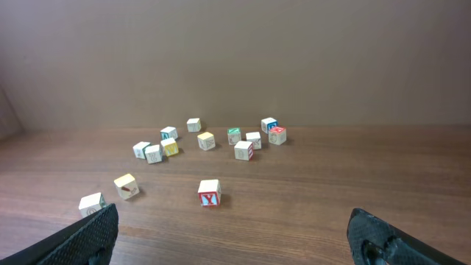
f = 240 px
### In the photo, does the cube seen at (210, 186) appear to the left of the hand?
yes

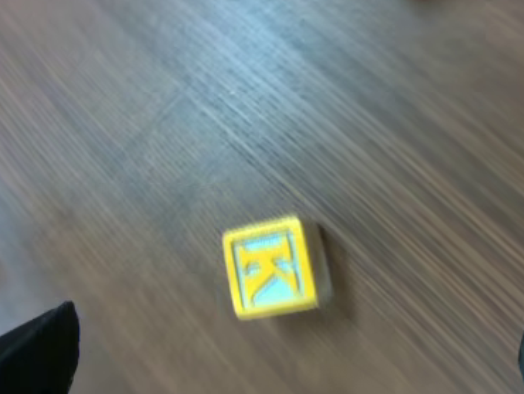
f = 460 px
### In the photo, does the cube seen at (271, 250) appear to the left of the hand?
yes

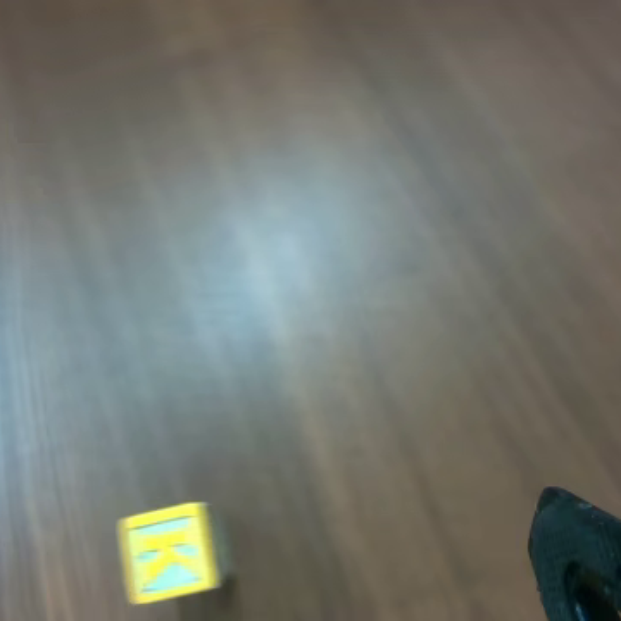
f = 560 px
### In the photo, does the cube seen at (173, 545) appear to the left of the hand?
yes

